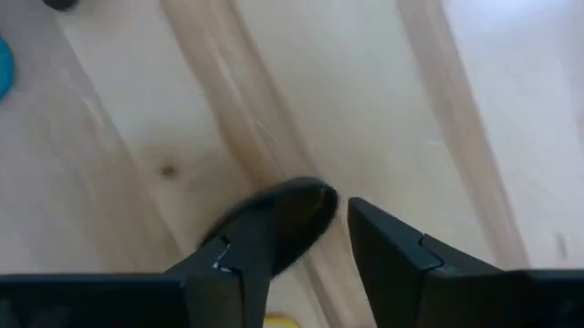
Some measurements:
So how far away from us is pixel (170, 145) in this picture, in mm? ~105 mm
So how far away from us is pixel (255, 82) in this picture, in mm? ~108 mm
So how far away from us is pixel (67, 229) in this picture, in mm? ~102 mm
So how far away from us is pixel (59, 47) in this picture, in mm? ~97 mm
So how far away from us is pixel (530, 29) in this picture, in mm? ~123 mm
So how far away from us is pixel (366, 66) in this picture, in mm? ~113 mm
